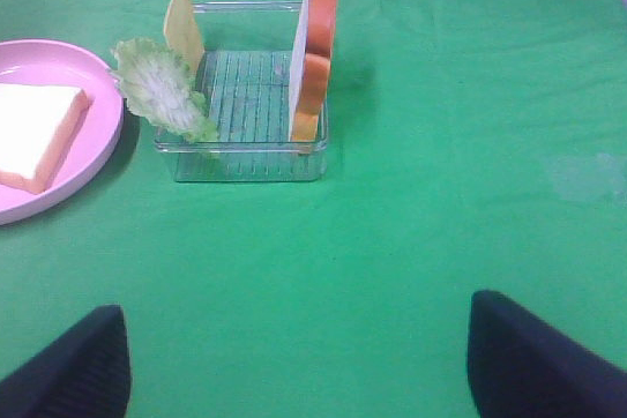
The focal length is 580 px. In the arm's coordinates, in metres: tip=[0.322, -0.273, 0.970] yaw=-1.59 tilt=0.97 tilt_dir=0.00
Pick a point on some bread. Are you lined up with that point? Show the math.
Bread: pixel (6, 134)
Spot straight below the gripper: below the picture
Error right in the picture ≈ -0.228 m
Error up in the picture ≈ 0.260 m
Picture right, in the arm's axes = (cos(yaw), sin(yaw)) = (cos(-1.59), sin(-1.59)) = (-0.019, -1.000)
Picture up, in the arm's axes = (-sin(yaw), cos(yaw)) = (1.000, -0.019)
Move = error right × picture right + error up × picture up = -0.228 × (-0.019, -1.000) + 0.260 × (1.000, -0.019) = (0.264, 0.223) m
Target = tip + move = (0.322, -0.273) + (0.264, 0.223) = (0.586, -0.050) m
Length of the move = √(0.264² + 0.223²) = 0.346 m
Lined up (within 0.02 m)? 0.346 ≥ 0.02, so no
